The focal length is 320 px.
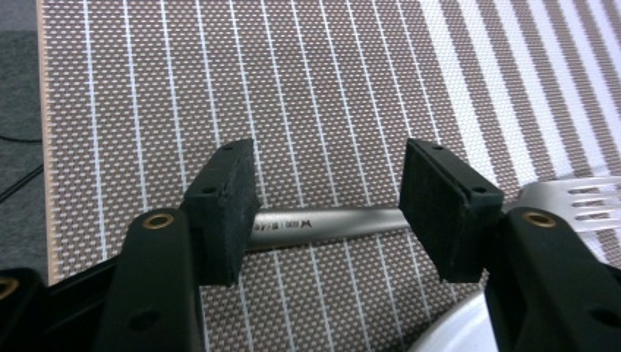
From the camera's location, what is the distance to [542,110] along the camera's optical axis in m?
0.15

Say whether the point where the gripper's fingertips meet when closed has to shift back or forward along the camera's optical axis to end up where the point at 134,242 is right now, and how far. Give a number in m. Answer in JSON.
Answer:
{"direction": "back", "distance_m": 0.045}

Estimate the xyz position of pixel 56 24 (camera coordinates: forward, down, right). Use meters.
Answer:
(0.109, -0.052, -0.088)

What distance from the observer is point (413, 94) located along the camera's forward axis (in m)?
0.14

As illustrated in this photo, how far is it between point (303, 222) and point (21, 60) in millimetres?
901

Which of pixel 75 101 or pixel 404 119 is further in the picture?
pixel 404 119

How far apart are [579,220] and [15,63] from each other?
97.6cm

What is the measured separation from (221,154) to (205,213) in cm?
2.3

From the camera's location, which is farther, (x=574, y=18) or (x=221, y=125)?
(x=574, y=18)

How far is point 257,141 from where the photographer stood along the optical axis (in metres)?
0.12

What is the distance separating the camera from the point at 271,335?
10.2 centimetres

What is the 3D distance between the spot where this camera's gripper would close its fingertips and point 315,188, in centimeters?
1.3

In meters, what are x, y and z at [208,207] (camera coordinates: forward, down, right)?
(0.070, 0.007, -0.022)

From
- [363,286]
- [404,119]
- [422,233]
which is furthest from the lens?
[404,119]

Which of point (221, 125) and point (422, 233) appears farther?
point (221, 125)

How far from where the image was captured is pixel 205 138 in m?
0.11

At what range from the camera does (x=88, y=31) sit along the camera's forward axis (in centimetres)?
11.1

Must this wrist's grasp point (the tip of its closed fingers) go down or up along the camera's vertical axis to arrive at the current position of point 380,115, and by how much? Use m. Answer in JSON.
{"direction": "up", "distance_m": 0.020}

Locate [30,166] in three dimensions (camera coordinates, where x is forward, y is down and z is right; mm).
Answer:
(654, -21, -582)

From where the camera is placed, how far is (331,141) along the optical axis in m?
0.12

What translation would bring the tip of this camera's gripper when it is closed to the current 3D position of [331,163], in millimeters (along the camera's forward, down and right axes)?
(13, 0, 3)

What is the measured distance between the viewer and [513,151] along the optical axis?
0.470 ft

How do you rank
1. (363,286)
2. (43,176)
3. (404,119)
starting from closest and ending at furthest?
(363,286) → (404,119) → (43,176)

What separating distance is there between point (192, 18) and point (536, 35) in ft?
0.56

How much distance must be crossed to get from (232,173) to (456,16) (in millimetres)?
141

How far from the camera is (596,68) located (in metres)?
0.17

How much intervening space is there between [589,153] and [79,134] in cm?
21.8
